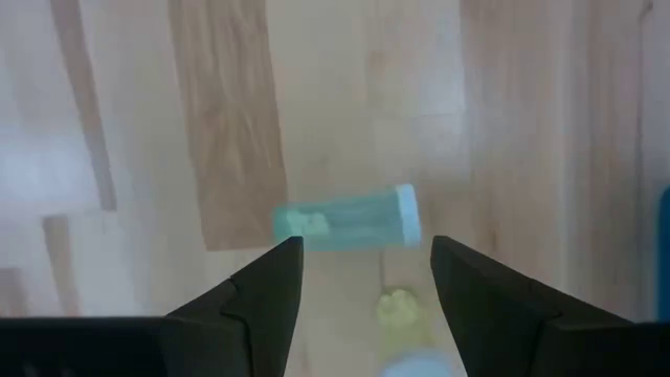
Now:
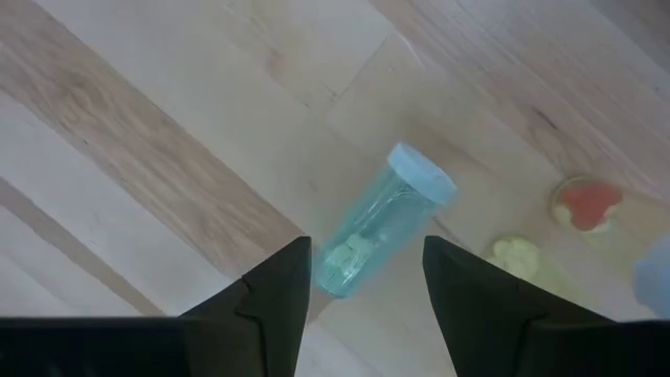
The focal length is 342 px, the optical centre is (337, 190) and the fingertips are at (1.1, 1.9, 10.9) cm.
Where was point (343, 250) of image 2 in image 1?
[303, 219]
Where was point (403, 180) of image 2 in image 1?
[400, 211]
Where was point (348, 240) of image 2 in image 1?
[312, 215]
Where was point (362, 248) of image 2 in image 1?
[319, 227]
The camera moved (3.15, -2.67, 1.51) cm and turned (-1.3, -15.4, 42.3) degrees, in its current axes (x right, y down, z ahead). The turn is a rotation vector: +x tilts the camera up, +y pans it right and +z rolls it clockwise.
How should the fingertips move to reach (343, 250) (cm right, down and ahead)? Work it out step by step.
Match in image 1: (303, 219)
Lens distortion: small
With the camera's turn undone = (303, 219) rotated by (1.3, 15.4, -42.3) degrees = (414, 195)
Shift in x = 414 − 343 = 71 px
Pixels from centre = 414 − 337 = 77 px
Depth = (focal length × move right − pixels from centre × move ahead) ÷ shift = (342 × 3.15 − 77 × 1.51) ÷ 71 = (1077.3 − 116.27) ÷ 71 = 961.03 ÷ 71 = 13.5 cm
Right of the camera = (x − centre x) × depth ÷ focal length = (343 − 337) × 13.5 ÷ 342 = 0.2 cm
Down from the camera = (y − centre y) × depth ÷ focal length = (250 − 190) × 13.5 ÷ 342 = 2.4 cm
From the fingertips = (right, down, depth) − fingertips = (0.2, 2.4, 13.5) − (1.1, 1.9, 10.9) = (-0.9, 0.5, 2.6) cm
If I closed now, would that point be between the fingertips? no
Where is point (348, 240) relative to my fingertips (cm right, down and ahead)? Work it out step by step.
Match in image 1: (312, 215)
Lens distortion: small
With the camera's turn undone = (312, 215) rotated by (1.3, 15.4, -42.3) degrees = (418, 186)
Shift in x = 418 − 348 = 70 px
Pixels from centre = 418 − 337 = 81 px
Depth = (focal length × move right − pixels from centre × move ahead) ÷ shift = (342 × 3.15 − 81 × 1.51) ÷ 70 = (1077.3 − 122.31) ÷ 70 = 954.99 ÷ 70 = 13.6 cm
Right of the camera = (x − centre x) × depth ÷ focal length = (348 − 337) × 13.6 ÷ 342 = 0.4 cm
Down from the camera = (y − centre y) × depth ÷ focal length = (240 − 190) × 13.6 ÷ 342 = 2.0 cm
From the fingertips = (right, down, depth) − fingertips = (0.4, 2.0, 13.6) − (1.1, 1.9, 10.9) = (-0.7, 0.1, 2.7) cm
If I closed now, would that point be between the fingertips? no
